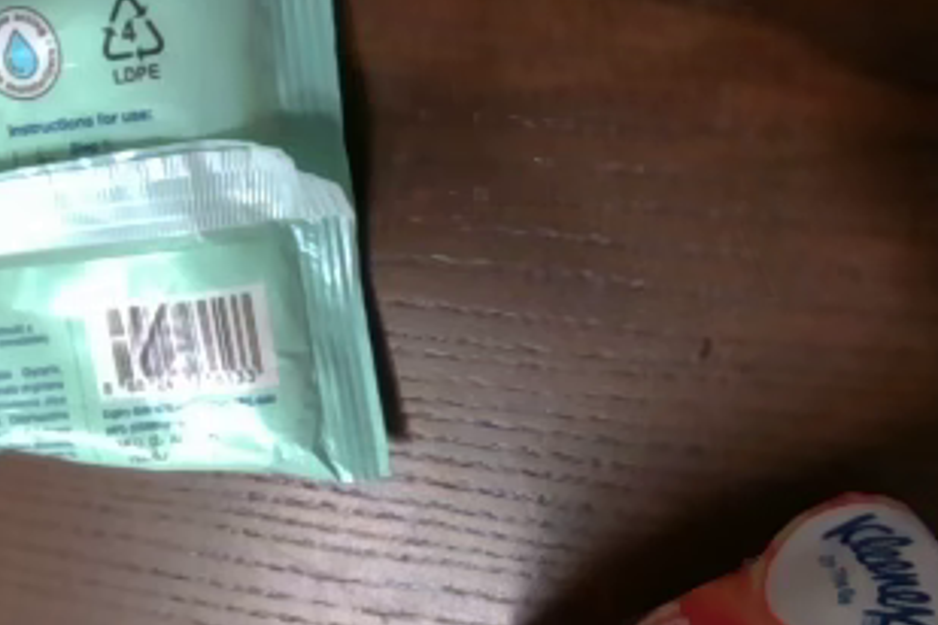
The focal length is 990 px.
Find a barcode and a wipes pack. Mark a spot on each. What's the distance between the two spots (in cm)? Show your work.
Barcode: at (186, 344), depth ≈ 15.3 cm
Wipes pack: at (92, 307), depth ≈ 15.3 cm
Difference across the image ≈ 1.6 cm
Depth difference = 15.3 − 15.3 = 0.0 cm
Total distance = √(difference across the image² + depth difference²) = √(1.6² + 0.0²) = 1.6 cm
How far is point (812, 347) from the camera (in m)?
0.145
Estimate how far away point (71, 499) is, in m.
0.188
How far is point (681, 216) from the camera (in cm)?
14.4
